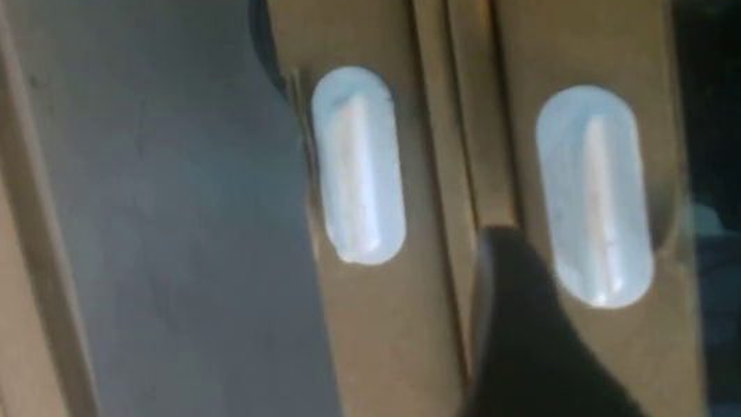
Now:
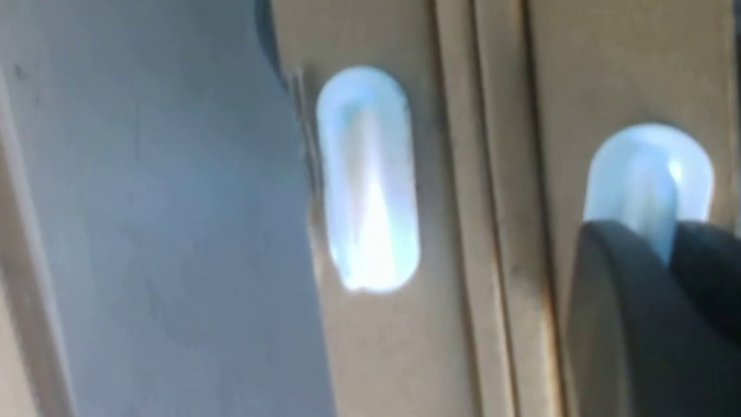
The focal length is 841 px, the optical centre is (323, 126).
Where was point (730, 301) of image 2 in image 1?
on the gripper
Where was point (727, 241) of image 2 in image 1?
on the gripper
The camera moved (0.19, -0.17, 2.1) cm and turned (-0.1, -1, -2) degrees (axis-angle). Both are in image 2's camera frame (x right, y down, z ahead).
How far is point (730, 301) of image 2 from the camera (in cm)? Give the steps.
In image 1: it moves with the camera, so can't triangulate
Depth by eye ≈ 7.9 cm
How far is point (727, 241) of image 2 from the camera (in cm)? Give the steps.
In image 1: it moves with the camera, so can't triangulate
Depth by eye ≈ 10.4 cm
